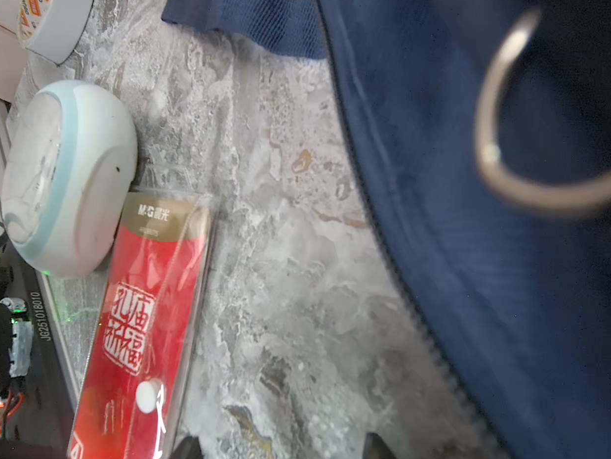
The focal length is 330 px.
> To move the red packet located at (139, 359) to the centre of the picture, should it be slid right or left?
right
> If I tell you to grab whichever is farther left in the image, which do you take, the red packet located at (139, 359) or the blue strap located at (234, 3)?
the red packet
> Does a band rising from the image's bottom edge touch the red packet located at (139, 359) before it touches the blue strap located at (234, 3)?
yes
